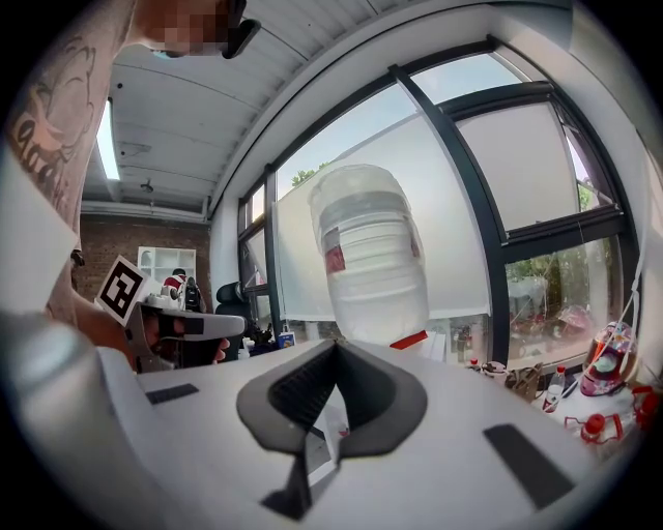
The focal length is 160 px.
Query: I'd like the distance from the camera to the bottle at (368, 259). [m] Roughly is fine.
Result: about 0.30 m
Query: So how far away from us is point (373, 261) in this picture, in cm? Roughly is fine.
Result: about 30 cm
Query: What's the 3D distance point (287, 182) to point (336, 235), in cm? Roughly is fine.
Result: about 152 cm
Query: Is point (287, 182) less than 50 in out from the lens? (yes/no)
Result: no
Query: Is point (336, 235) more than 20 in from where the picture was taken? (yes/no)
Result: no
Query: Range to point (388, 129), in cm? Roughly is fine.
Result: about 82 cm
